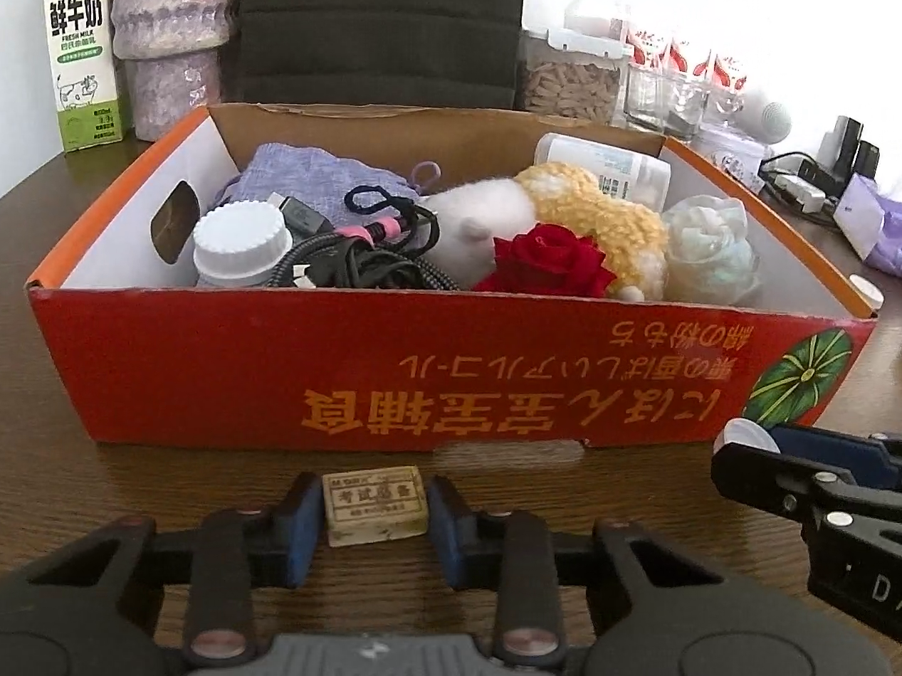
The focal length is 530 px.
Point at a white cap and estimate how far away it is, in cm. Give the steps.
Location: (244, 239)
Edge pixels: (194, 244), (291, 244)
Apparent size = 291 - 194 = 97 px
Real size ≈ 3.9 cm
Distance = focal length · real size / apparent size = 530 · 3.9 / 97 = 21.3 cm
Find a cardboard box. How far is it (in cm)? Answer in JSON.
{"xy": [157, 361], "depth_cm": 15.5}
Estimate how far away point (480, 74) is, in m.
0.43
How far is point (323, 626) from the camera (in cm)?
13.9
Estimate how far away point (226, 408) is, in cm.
17.0
